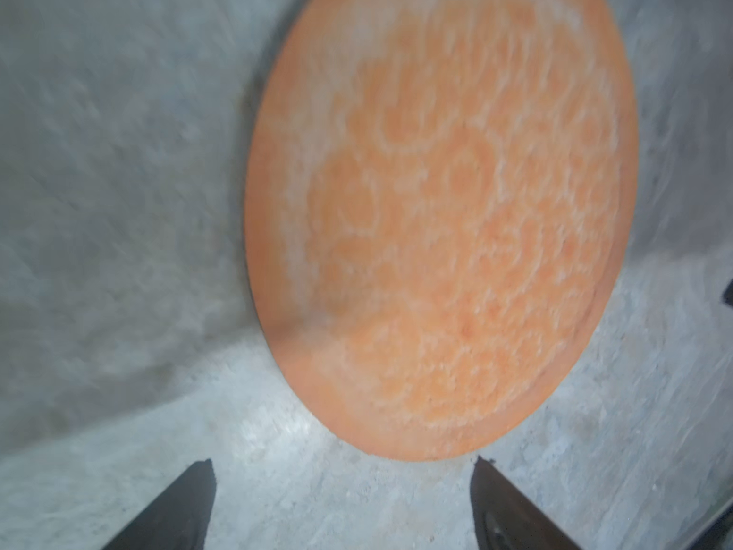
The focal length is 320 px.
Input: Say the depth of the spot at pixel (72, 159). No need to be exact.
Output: Around 8cm
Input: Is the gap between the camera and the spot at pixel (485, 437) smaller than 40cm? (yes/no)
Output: Yes
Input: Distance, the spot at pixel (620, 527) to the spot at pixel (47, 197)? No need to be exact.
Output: Around 43cm
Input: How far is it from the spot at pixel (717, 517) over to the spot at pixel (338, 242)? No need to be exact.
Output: Around 54cm
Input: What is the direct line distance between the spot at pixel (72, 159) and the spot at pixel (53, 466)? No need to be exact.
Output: Around 9cm
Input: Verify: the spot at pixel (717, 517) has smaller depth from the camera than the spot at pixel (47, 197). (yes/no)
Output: No
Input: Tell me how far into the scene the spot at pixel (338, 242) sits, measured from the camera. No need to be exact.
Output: Around 12cm
